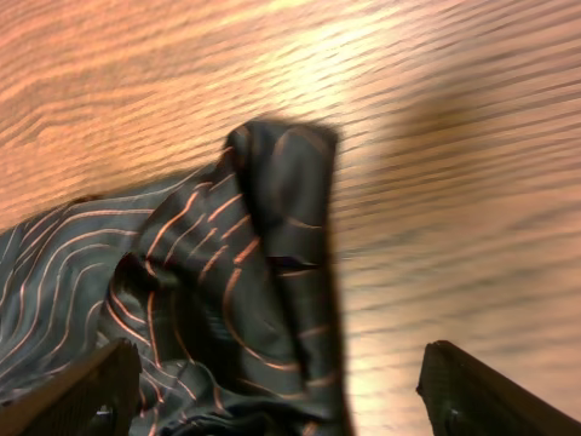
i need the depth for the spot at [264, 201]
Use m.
About 0.156 metres
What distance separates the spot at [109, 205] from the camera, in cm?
About 17.9 centimetres
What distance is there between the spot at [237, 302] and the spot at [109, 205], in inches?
About 3.0 inches
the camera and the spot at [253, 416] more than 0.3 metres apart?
No
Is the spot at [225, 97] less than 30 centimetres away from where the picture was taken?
Yes
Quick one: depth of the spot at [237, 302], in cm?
About 16.3 centimetres
